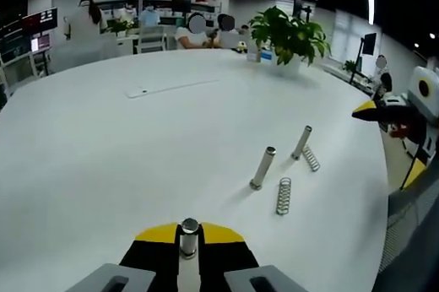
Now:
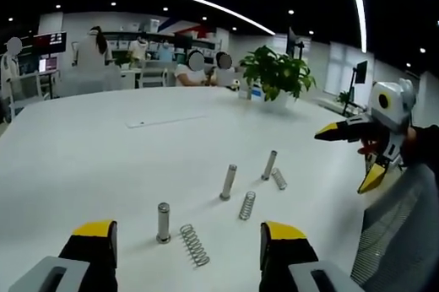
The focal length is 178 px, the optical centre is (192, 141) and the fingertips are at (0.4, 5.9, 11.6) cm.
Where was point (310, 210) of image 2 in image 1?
[346, 201]
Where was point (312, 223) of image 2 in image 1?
[349, 215]
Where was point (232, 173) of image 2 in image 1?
[269, 158]
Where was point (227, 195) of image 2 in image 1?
[259, 183]
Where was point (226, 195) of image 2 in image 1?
[258, 183]
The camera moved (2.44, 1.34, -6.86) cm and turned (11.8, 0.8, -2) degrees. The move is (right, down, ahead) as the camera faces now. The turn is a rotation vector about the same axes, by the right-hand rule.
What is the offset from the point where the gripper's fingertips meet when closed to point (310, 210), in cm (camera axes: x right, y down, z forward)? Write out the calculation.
Match in image 1: (346, 201)
Lens distortion: too large to triangulate
Depth ≈ 23.7 cm
Right of the camera ≈ 20.0 cm
Down from the camera ≈ 11.7 cm
Offset = (right, down, depth) − fingertips = (20.0, 11.7, 23.7) − (0.4, 5.9, 11.6) = (19.6, 5.8, 12.1) cm
Between the fingers? no
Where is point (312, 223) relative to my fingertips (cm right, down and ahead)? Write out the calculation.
Match in image 1: (349, 215)
Lens distortion: too large to triangulate
Depth ≈ 21.1 cm
Right of the camera ≈ 19.0 cm
Down from the camera ≈ 12.9 cm
Offset = (right, down, depth) − fingertips = (19.0, 12.9, 21.1) − (0.4, 5.9, 11.6) = (18.6, 7.0, 9.5) cm
Between the fingers? no
